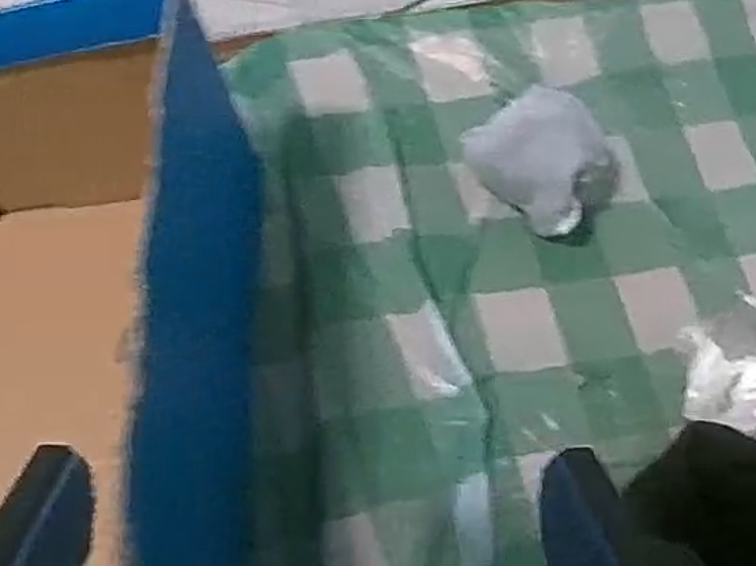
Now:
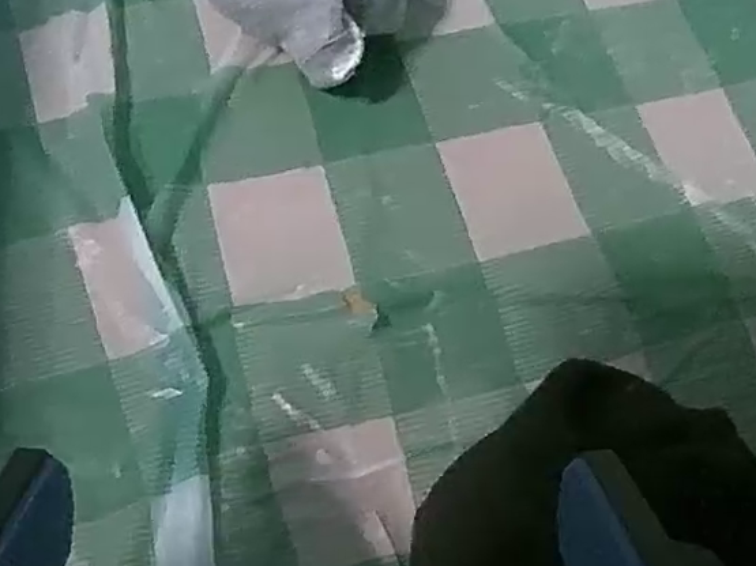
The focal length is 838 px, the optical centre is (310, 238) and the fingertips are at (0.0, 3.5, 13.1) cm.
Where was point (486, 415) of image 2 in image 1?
[648, 447]
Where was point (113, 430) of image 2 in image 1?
[424, 444]
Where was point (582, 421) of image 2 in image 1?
[690, 456]
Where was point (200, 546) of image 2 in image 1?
[482, 516]
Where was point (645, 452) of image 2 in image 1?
[730, 478]
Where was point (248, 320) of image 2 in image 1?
[504, 381]
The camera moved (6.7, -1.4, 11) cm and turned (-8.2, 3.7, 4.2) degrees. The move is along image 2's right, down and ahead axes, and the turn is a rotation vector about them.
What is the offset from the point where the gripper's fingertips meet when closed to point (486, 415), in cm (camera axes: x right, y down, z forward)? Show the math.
Match in image 1: (648, 447)
Lens distortion: too large to triangulate
Depth ~ 17.9 cm
Right of the camera ~ 3.9 cm
Down from the camera ~ 3.9 cm
Offset = (right, down, depth) - fingertips = (3.9, 3.9, 17.9) - (0.0, 3.5, 13.1) = (3.9, 0.4, 4.8) cm
Would the fingertips close on that exact spot? no
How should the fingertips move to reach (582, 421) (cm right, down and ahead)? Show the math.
Match in image 1: (690, 456)
Lens distortion: too large to triangulate
Depth ~ 14.0 cm
Right of the camera ~ 4.8 cm
Down from the camera ~ 3.2 cm
Offset = (right, down, depth) - fingertips = (4.8, 3.2, 14.0) - (0.0, 3.5, 13.1) = (4.8, -0.3, 0.9) cm
Would the fingertips close on that exact spot? maybe
